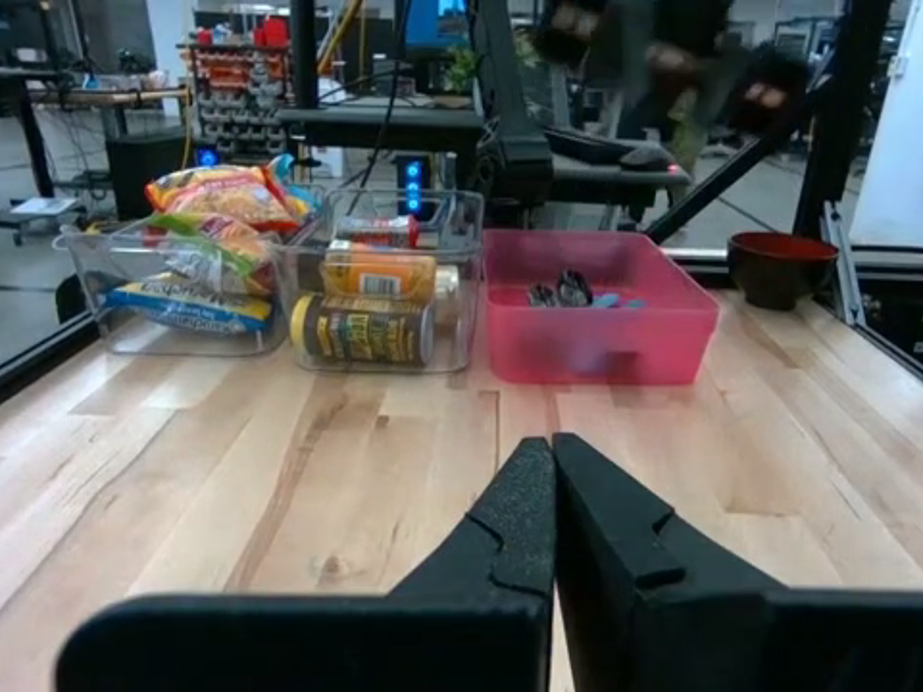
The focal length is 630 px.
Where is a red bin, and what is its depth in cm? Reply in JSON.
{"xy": [598, 346], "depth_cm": 49.5}
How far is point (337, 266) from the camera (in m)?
0.492
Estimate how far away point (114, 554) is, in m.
0.313
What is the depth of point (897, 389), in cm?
51.2
